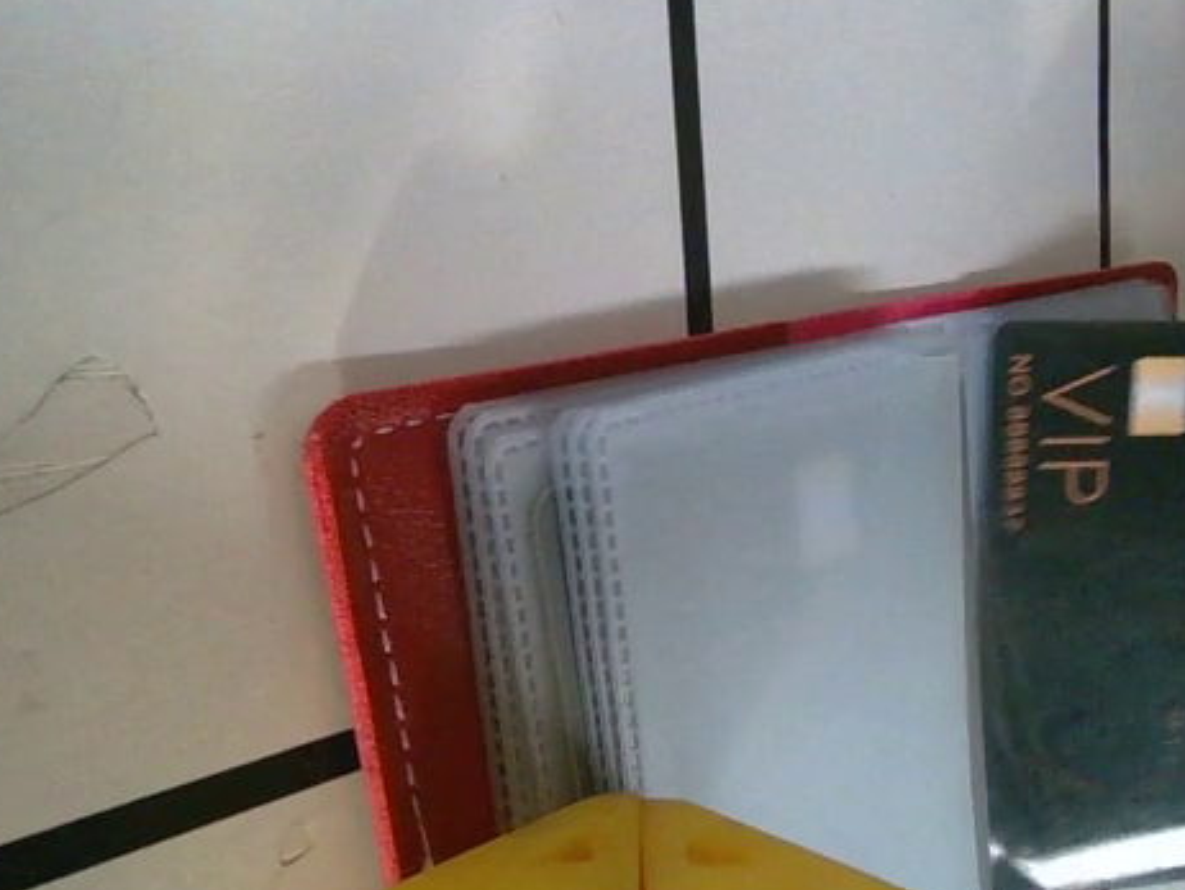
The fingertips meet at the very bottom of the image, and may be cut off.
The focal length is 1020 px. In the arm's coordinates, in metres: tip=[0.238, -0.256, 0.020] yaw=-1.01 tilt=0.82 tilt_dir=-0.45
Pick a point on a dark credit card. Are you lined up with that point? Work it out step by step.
Dark credit card: at (1132, 606)
Where the gripper would land if it went straight down: (551, 816)
Offset right in the picture ≈ 0.089 m
Offset up in the picture ≈ 0.014 m
Picture right, in the arm's axes = (cos(yaw), sin(yaw)) = (cos(-1.01), sin(-1.01)) = (0.532, -0.847)
Picture up, in the arm's axes = (-sin(yaw), cos(yaw)) = (0.847, 0.532)
Move = offset right × picture right + offset up × picture up = 0.089 × (0.532, -0.847) + 0.014 × (0.847, 0.532) = (0.059, -0.068) m
New position = tip + move = (0.238, -0.256) + (0.059, -0.068) = (0.297, -0.324) m
Length of the move = √(0.059² + (-0.068)²) = 0.090 m
Lined up (within 0.02 m)? 0.090 ≥ 0.02, so no
